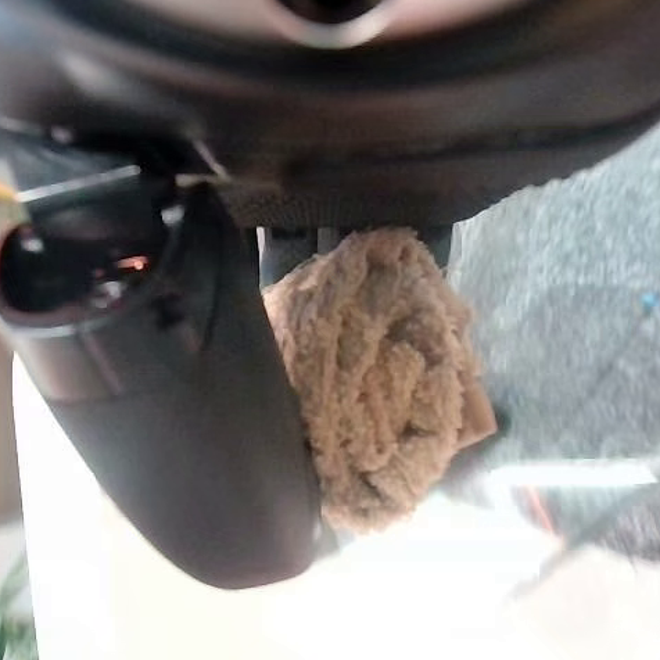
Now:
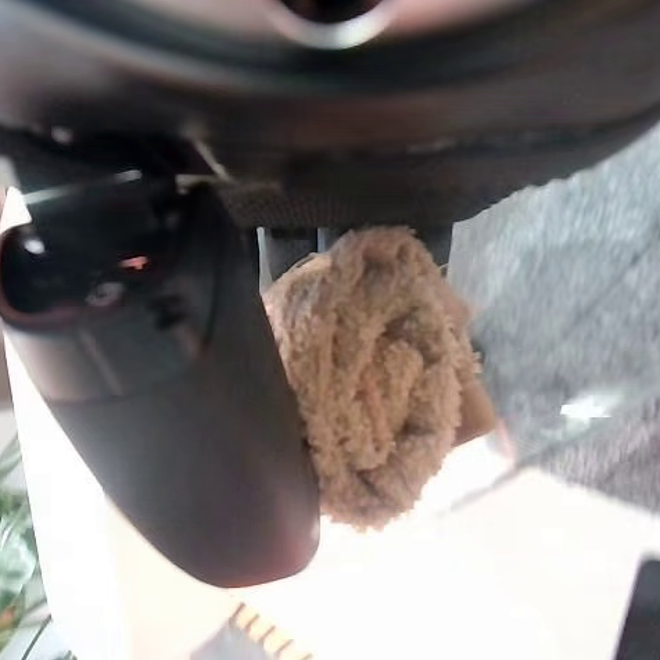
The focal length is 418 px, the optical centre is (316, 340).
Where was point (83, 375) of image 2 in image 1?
on the gripper
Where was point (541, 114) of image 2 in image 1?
on the gripper
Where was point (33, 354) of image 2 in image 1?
on the gripper
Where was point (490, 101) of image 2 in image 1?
on the gripper
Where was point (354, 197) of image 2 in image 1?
on the gripper
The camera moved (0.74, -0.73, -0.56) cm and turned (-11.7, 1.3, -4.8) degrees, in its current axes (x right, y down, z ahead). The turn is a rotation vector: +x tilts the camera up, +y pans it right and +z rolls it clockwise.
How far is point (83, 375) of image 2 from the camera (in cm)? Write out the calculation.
Match in image 1: it moves with the camera, so can't triangulate
Depth ≈ 5.8 cm
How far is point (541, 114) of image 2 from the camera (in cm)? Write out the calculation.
Match in image 1: it moves with the camera, so can't triangulate
Depth ≈ 4.7 cm
